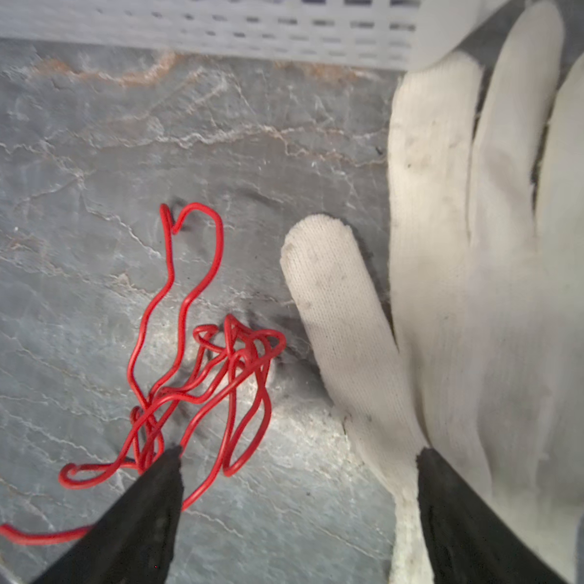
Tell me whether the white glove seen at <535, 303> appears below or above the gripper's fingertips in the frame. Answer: Above
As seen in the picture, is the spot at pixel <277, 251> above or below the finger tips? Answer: Above
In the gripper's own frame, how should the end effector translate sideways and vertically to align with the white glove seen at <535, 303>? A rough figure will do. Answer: 8 centimetres right, 3 centimetres up
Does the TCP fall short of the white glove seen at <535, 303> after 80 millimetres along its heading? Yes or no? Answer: No
